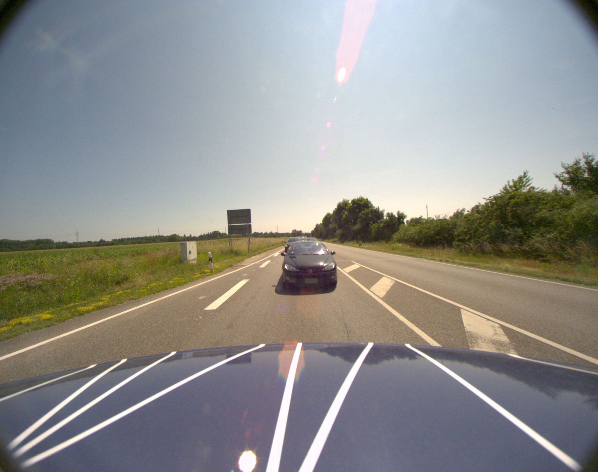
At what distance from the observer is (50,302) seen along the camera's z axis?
5930mm

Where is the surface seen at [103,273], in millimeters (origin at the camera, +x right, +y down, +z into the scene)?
(-8449, 1516, 9034)

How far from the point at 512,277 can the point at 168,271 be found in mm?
14636

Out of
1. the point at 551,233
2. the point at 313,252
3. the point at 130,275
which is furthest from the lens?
the point at 551,233

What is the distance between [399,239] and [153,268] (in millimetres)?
25010

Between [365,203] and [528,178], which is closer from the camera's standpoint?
[528,178]

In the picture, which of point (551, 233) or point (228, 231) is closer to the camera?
point (551, 233)

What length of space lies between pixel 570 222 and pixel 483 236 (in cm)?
447

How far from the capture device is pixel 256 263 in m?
13.7

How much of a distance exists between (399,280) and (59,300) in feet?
34.5

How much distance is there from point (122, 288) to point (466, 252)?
19.1 meters

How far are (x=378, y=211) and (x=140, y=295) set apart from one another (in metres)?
37.3

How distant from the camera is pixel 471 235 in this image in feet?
50.9

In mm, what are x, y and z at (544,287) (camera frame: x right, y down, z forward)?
(7116, 1436, 6113)

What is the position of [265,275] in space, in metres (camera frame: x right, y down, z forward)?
(-1.56, 1.64, 9.42)

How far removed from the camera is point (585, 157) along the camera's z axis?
13.2 m

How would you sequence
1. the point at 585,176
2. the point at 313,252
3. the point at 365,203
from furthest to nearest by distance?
the point at 365,203, the point at 585,176, the point at 313,252

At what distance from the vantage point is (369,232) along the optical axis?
121ft

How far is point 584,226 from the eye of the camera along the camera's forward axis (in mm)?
9688

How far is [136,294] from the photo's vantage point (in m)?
6.61

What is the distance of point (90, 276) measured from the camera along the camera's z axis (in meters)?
8.73

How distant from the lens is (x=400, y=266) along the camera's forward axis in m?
10.5
